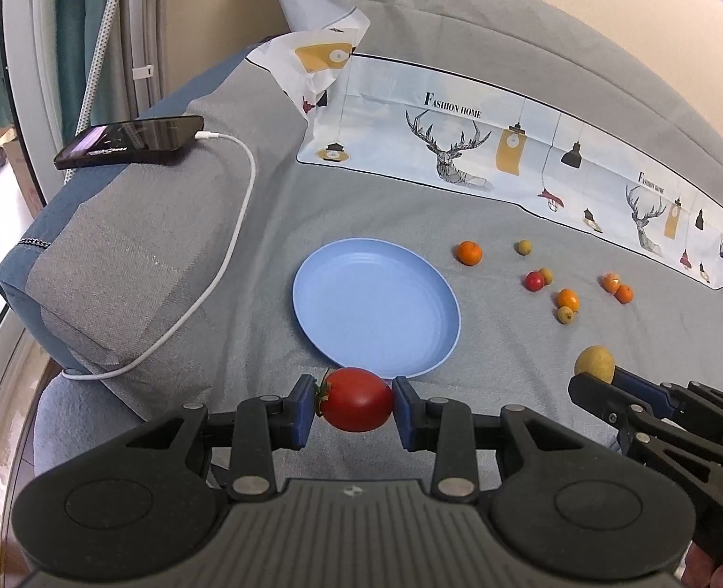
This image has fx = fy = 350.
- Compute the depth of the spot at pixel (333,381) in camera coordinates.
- The spot at pixel (333,381) sits 5.4 in from the camera.
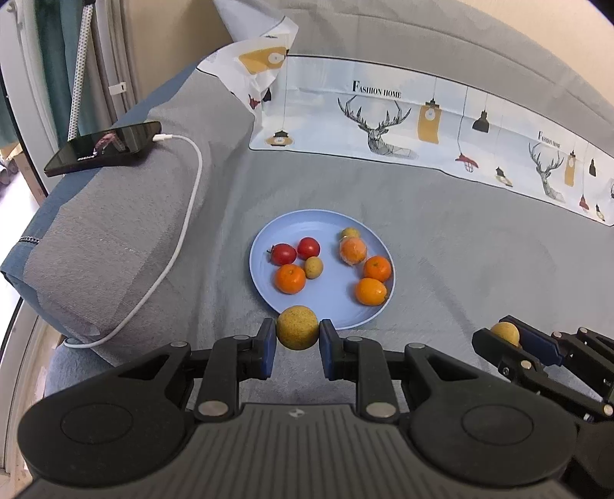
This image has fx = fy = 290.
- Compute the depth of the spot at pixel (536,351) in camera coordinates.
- The spot at pixel (536,351) sits 5.1 in from the camera.
